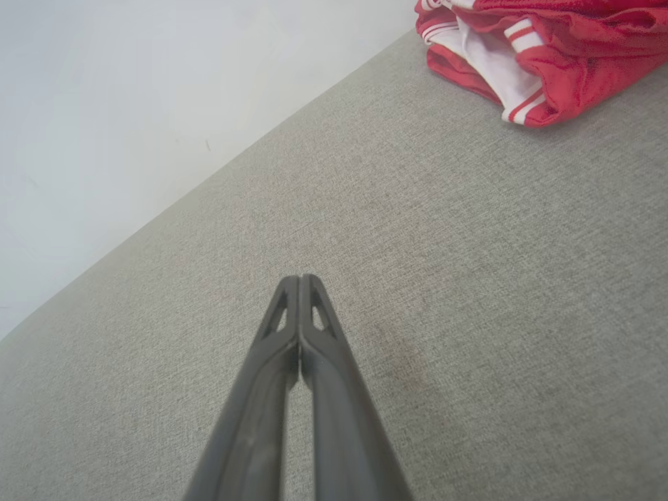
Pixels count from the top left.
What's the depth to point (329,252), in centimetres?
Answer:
21.2 centimetres
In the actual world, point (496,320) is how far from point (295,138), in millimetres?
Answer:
272 millimetres
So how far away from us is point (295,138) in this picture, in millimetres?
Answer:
353 millimetres
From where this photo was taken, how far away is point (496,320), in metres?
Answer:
0.144 metres
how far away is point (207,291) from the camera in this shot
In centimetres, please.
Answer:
24.8 centimetres
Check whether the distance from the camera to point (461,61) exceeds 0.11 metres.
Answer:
Yep
